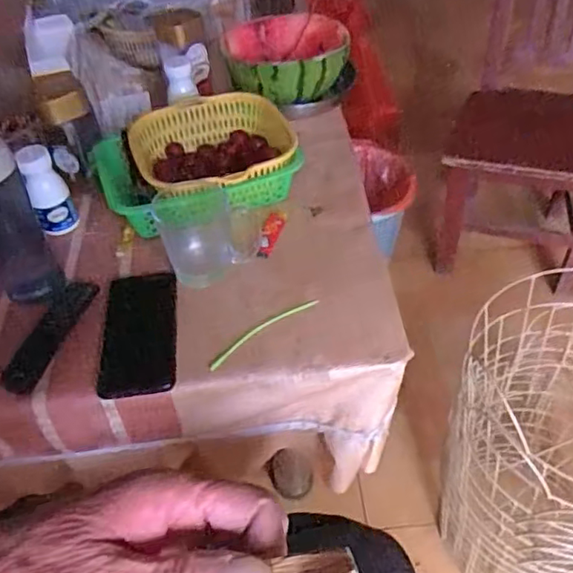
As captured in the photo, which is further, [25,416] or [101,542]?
[25,416]

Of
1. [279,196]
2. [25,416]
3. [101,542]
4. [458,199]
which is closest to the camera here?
[101,542]

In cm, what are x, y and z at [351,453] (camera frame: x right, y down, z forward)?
(7.1, 18.4, 64.5)

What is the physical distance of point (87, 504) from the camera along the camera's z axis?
0.23 m

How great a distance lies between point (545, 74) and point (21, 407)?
1120mm

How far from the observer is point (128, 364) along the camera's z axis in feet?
1.97

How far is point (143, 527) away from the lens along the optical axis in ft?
0.75

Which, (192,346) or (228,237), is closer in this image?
(192,346)

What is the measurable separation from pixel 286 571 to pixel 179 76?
2.509 ft

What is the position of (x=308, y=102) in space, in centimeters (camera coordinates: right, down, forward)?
(3.3, -27.8, 88.8)

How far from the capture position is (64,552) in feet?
0.70

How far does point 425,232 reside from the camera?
1.25 m

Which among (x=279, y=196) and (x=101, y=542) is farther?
(x=279, y=196)

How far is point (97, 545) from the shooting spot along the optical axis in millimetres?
217

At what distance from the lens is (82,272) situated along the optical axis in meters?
0.68

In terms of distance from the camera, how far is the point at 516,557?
26.18 inches

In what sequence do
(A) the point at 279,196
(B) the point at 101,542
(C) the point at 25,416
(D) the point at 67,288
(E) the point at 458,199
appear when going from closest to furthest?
(B) the point at 101,542 → (C) the point at 25,416 → (D) the point at 67,288 → (A) the point at 279,196 → (E) the point at 458,199

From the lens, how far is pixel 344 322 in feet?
2.04

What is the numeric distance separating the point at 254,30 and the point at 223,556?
0.87 m

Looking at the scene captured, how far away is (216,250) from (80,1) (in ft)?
1.94

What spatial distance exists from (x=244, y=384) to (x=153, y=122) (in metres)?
0.40

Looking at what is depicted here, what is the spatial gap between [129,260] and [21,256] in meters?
0.12

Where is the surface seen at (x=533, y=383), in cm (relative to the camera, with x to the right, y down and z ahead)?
(34.0, 13.3, 80.8)
